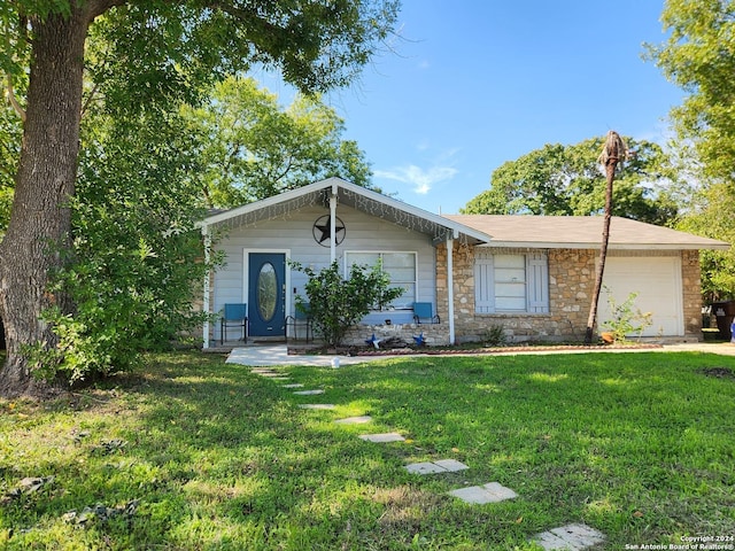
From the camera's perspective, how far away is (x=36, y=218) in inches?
174

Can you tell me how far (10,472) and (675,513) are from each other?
3.46 m

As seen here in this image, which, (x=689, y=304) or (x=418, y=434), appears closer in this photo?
(x=418, y=434)

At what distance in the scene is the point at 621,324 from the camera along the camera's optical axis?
32.5 ft

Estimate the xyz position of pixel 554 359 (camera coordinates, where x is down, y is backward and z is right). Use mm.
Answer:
(1287, -6797, 2846)

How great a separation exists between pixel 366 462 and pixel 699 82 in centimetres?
948

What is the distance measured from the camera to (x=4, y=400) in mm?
4043

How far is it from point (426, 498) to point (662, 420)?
248 centimetres

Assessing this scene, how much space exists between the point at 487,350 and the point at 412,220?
3.36 metres

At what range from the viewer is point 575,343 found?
34.2 feet

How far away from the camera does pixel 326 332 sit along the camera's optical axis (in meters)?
8.95

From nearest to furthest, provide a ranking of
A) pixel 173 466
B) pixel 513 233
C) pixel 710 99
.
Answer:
pixel 173 466
pixel 710 99
pixel 513 233

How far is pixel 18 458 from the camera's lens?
272 cm

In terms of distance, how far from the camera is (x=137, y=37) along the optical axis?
621 centimetres

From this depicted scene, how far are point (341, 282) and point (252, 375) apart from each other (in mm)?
3343

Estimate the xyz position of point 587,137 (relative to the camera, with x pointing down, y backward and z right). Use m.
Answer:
(-8.21, -26.45, 13.05)

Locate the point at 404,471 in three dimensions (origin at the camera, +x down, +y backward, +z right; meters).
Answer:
(1.15, -2.61, 0.22)

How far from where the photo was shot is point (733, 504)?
7.08ft

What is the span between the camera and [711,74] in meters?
8.00

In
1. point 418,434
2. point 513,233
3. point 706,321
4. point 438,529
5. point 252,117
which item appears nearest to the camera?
point 438,529

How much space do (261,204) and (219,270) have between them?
182 cm

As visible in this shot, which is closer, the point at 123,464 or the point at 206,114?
the point at 123,464

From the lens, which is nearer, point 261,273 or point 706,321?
point 261,273
